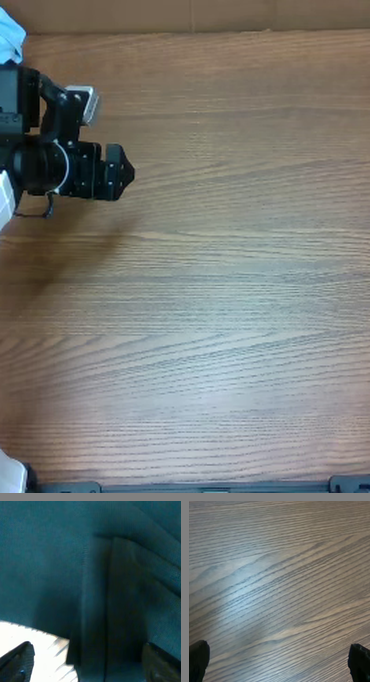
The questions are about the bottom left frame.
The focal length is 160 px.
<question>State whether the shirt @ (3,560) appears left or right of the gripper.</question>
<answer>Left.</answer>
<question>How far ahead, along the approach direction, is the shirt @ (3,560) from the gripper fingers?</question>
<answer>About 4.1cm.</answer>
